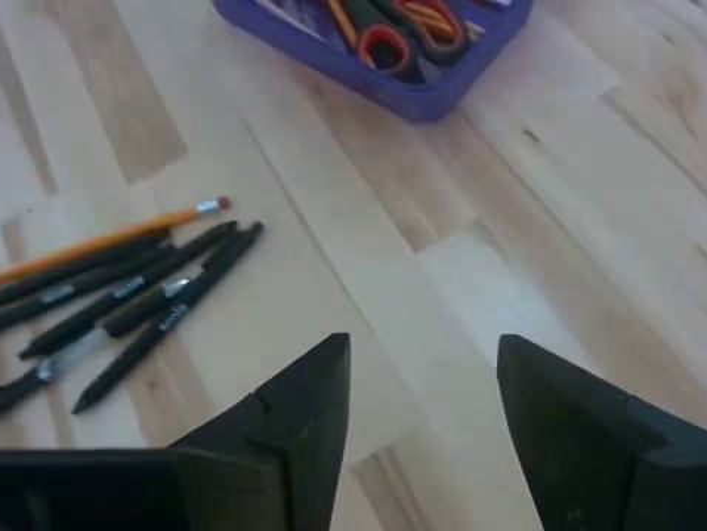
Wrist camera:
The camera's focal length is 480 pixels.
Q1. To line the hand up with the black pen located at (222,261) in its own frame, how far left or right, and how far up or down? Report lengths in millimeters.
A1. 104 millimeters to the left / 40 millimeters down

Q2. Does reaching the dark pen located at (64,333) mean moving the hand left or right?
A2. left

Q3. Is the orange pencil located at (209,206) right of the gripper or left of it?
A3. left

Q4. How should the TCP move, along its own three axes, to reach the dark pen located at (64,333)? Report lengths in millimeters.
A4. 195 millimeters to the left / 77 millimeters down / 151 millimeters forward

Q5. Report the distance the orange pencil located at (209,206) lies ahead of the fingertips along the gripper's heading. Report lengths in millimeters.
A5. ~201 millimeters

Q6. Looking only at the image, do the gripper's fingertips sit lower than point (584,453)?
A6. no

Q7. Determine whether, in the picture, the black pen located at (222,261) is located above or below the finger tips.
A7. above

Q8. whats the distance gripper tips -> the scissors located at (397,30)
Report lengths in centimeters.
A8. ~25.8 centimeters

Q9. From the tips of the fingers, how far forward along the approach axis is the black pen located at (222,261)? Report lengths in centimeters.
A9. ~17.2 centimeters

